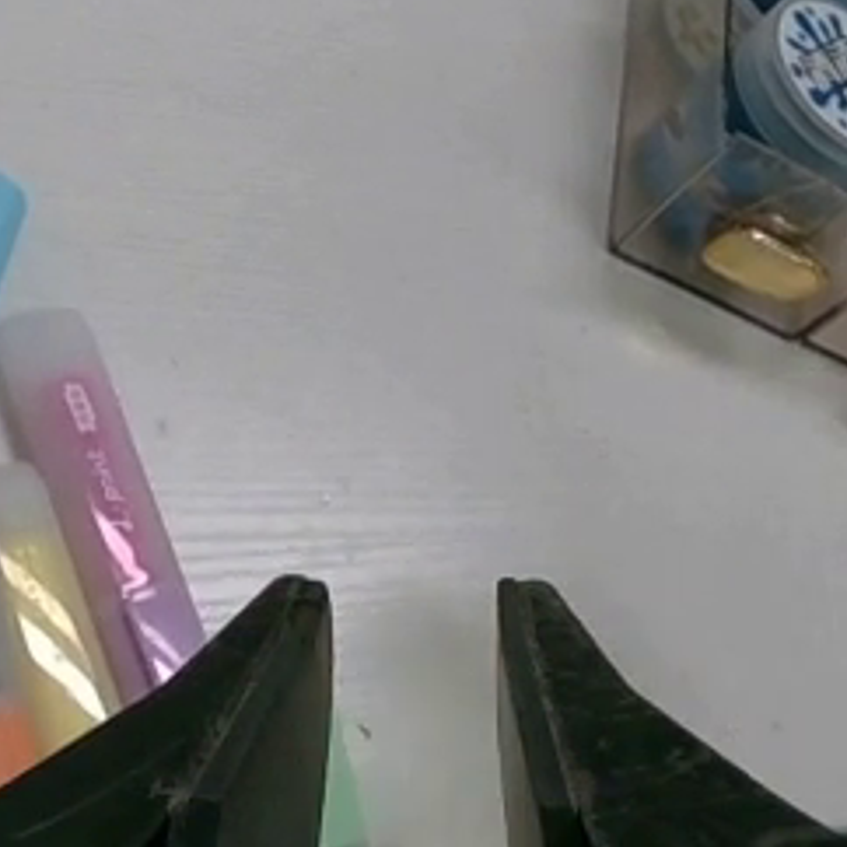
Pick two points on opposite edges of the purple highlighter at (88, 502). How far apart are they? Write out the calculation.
True span ≈ 2.1 cm
Opposite edges: (57, 514), (145, 481)
Span in pixels = √((145 − 57)² + (514 − 481)²) = 94 px
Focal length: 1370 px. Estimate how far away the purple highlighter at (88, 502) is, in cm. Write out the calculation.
Depth = focal length × true span / span in pixels = 1370 × 2.1 / 94 = 30.6 cm
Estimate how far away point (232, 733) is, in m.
0.098
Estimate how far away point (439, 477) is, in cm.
37.6
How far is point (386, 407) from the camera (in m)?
0.377
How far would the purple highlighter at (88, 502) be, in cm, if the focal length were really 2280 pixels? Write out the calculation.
Depth = focal length × true span / span in pixels = 2280 × 2.1 / 94 = 50.9 cm
